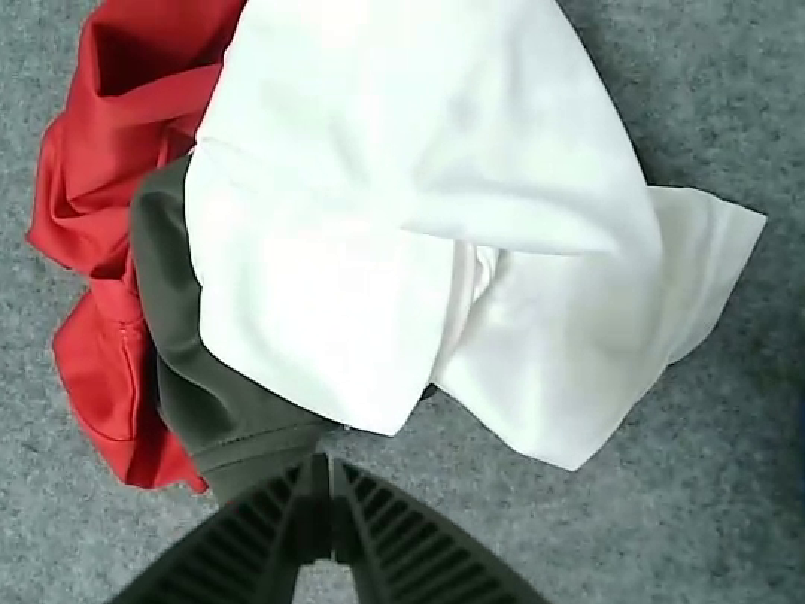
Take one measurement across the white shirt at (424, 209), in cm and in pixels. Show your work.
Real span ≈ 20.1 cm
Endpoints: (190, 166), (741, 268)
Span in the image = sqrt((741 - 190)^2 + (268 - 166)^2) = 560 px
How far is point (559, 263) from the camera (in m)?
0.200
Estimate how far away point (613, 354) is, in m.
0.202
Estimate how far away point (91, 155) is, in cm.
24.7
